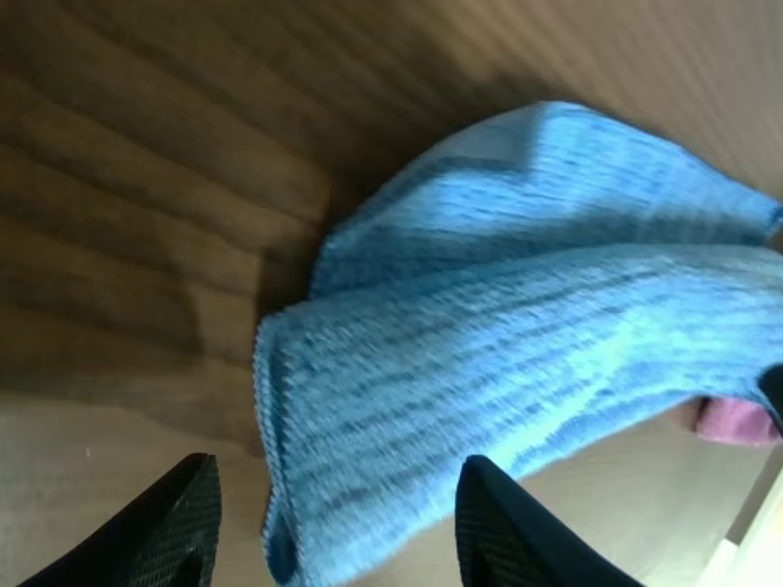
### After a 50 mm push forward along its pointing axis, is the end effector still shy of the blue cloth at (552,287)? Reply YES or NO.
YES.

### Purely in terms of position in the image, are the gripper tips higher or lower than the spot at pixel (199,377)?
In the image, the gripper tips appear lower than the spot at pixel (199,377).

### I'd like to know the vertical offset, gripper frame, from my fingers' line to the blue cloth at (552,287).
Looks like 8 mm up.

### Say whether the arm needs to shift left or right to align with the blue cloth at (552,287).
Right, no doubt.

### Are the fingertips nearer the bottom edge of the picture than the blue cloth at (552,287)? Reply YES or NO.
YES.

